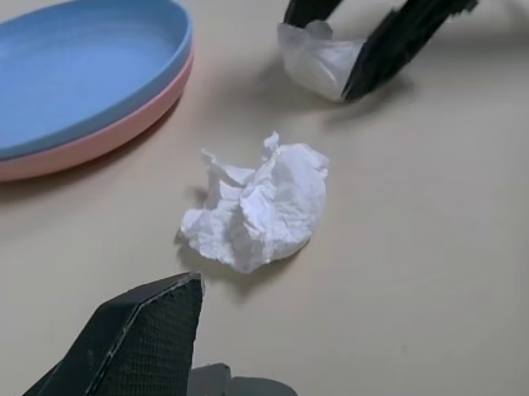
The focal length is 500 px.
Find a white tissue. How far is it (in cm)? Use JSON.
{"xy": [259, 215], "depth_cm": 20.7}
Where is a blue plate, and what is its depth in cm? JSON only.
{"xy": [52, 74], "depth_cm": 35.4}
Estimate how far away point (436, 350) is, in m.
0.179
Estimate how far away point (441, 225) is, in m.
0.221
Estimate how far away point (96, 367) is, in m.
0.062
